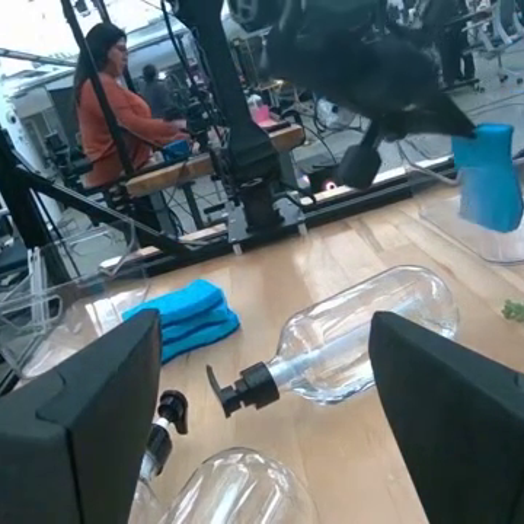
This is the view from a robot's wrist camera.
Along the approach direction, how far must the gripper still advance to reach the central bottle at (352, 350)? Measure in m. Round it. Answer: about 0.21 m
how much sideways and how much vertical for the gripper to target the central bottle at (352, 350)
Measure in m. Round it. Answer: 0.09 m to the right, 0.13 m down
